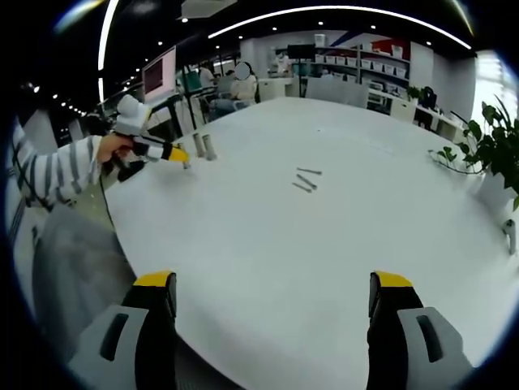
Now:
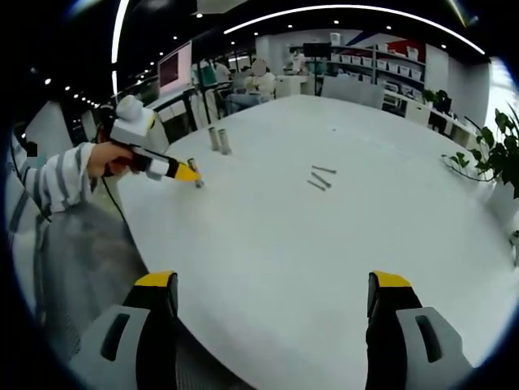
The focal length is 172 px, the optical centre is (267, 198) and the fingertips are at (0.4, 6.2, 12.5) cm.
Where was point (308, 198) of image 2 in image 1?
[295, 200]
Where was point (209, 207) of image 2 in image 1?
[197, 210]
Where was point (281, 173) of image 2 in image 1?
[266, 176]
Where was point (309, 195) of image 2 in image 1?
[296, 197]
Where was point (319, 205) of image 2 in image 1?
[306, 207]
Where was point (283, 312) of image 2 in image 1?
[277, 315]
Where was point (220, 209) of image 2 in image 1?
[207, 213]
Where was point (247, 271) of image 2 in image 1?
[238, 275]
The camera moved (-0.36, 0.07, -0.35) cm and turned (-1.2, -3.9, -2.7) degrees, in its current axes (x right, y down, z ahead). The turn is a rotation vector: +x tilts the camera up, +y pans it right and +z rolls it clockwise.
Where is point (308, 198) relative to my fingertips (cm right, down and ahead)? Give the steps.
In image 1: (295, 200)
Lens distortion: small
Corrected for the turn = (295, 200) rotated by (1.2, 3.9, 2.7) degrees = (307, 198)
Parallax in x = 307 - 308 = -1 px, too small to triangulate
Estimated depth ≈ 27.9 cm
Right of the camera = (x - centre x) · depth / focal length = (308 - 267) · 27.9 / 172 = 6.7 cm
Down from the camera = (y - centre y) · depth / focal length = (198 - 198) · 27.9 / 172 = 0.0 cm
From the fingertips = (right, down, depth) - fingertips = (6.7, 0.0, 27.9) - (0.4, 6.2, 12.5) = (6.3, -6.2, 15.4) cm
Between the fingers? no
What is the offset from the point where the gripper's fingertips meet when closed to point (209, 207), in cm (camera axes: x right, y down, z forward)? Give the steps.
In image 1: (197, 210)
Lens distortion: small
Corrected for the turn = (197, 210) rotated by (1.2, 3.9, 2.7) degrees = (210, 203)
Parallax in y = 203 - 207 = -4 px, too small to triangulate
Estimated depth ≈ 28.5 cm
Right of the camera ≈ -10.0 cm
Down from the camera ≈ 1.5 cm
From the fingertips = (right, down, depth) - fingertips = (-10.0, 1.5, 28.5) - (0.4, 6.2, 12.5) = (-10.4, -4.7, 16.0) cm
Between the fingers? no
